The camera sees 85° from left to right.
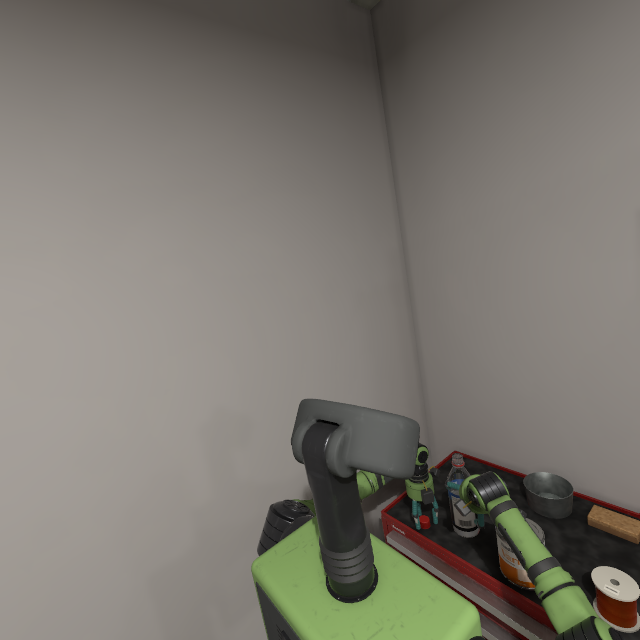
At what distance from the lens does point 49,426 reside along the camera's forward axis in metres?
0.741

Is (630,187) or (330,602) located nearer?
(330,602)

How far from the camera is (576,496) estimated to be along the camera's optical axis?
1107 mm

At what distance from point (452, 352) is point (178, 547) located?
1.096 metres

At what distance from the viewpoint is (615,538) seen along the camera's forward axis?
3.086ft

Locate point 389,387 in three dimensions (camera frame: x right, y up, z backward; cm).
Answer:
(27.7, -26.9, -139.3)

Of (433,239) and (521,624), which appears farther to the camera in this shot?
(433,239)

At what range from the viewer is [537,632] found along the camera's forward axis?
2.573ft

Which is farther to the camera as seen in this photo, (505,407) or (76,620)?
(505,407)

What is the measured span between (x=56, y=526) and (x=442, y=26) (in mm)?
1713

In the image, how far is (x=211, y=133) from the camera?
941 mm

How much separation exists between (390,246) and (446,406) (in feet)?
2.282

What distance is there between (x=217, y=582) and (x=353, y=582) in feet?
2.496

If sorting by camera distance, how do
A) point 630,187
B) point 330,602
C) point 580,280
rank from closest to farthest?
point 330,602 → point 630,187 → point 580,280

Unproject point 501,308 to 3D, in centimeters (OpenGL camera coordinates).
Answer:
(60.9, 3.9, -117.2)

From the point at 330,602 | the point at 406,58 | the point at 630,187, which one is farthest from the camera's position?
the point at 406,58

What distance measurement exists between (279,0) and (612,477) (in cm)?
174.5

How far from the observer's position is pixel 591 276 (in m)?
0.960

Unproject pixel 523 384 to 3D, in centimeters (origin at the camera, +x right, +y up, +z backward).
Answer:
(68.5, -21.7, -117.4)

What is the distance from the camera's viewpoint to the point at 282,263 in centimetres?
108.2

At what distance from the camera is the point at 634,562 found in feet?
2.848

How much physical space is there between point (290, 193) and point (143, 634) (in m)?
1.243

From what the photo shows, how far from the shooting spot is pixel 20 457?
0.713 m
